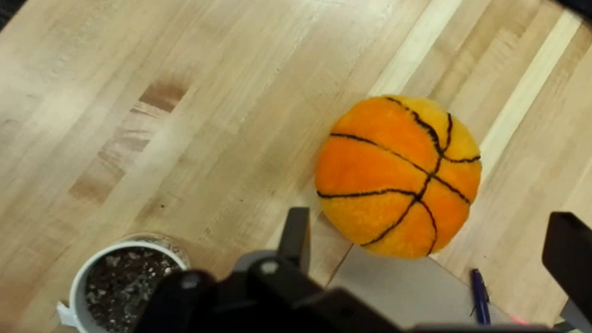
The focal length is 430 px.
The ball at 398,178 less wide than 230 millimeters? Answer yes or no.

Yes

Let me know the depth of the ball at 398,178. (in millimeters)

315 millimeters

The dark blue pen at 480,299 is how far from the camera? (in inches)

17.4 inches

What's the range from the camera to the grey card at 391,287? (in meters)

0.421 meters

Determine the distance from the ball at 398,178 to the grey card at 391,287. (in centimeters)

15.1 centimeters

